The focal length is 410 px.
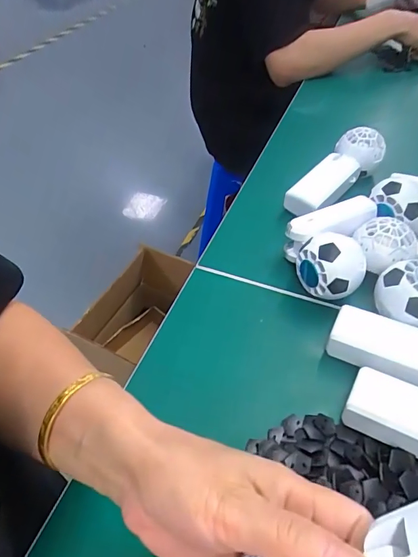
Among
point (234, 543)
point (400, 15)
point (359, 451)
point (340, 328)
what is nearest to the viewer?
point (234, 543)

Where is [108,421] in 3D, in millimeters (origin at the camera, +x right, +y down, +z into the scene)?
(-54, 76, 221)

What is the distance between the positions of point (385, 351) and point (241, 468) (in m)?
0.20

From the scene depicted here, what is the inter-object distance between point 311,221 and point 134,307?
80.7 cm

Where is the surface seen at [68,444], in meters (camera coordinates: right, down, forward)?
(-0.078, 0.093, 0.231)

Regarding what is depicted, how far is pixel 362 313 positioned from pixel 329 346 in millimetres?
42

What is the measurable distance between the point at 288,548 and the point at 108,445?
101 millimetres

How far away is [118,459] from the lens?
208mm

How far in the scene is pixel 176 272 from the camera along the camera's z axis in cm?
104.7

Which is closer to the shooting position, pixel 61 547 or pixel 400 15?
pixel 61 547

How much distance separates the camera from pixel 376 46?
0.83m

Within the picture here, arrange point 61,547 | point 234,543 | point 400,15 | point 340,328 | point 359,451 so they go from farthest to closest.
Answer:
1. point 400,15
2. point 340,328
3. point 359,451
4. point 61,547
5. point 234,543

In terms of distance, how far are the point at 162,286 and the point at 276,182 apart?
396mm

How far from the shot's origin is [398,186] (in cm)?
44.5

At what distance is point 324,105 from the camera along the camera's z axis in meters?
0.73

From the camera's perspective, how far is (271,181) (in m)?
0.96

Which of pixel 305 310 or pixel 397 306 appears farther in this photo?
pixel 305 310

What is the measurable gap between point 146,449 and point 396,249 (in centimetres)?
31.0

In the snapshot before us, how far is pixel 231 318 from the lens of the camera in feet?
1.42

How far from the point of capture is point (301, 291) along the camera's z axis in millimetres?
414

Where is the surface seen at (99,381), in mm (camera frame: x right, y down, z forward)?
(-66, 62, 248)

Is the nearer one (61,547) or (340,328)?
(61,547)

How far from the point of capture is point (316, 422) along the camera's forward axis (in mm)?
321
